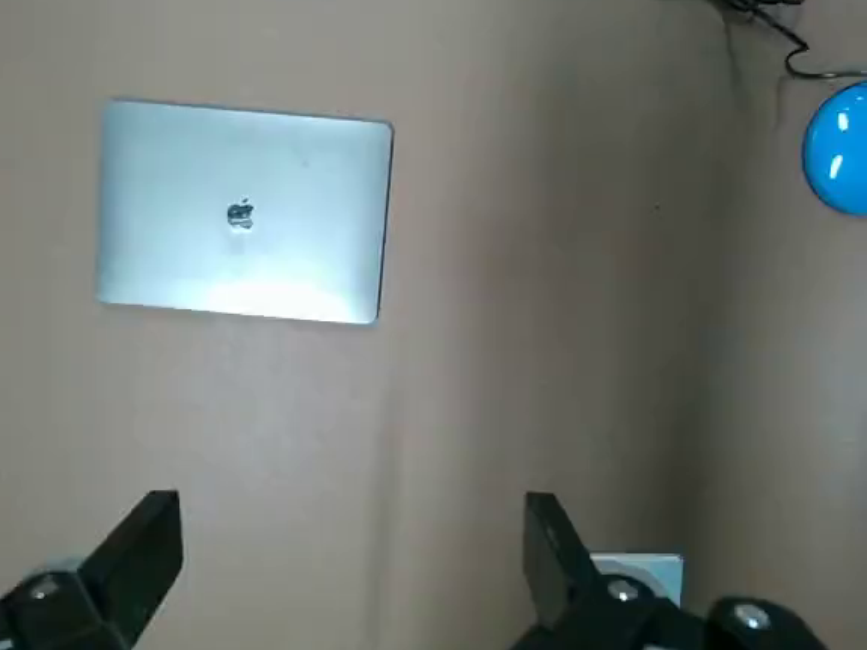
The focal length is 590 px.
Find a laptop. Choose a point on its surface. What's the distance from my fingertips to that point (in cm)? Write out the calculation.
Where the fingertips would meet: pixel (356, 501), depth ≈ 15.6 cm
Laptop: pixel (238, 211), depth ≈ 62.1 cm
Forward = object depth - fingertip depth = 62.1 - 15.6 = 46.5 cm
Right of the fingertips ≈ -14.9 cm
Down from the fingertips ≈ -15.6 cm
Straight-line distance = sqrt(forward^2 + right^2 + down^2) = sqrt(46.5^2 + (-14.9)^2 + (-15.6)^2) = 51.3 cm
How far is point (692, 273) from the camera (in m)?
0.63
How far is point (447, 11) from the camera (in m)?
0.61
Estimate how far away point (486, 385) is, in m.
0.64
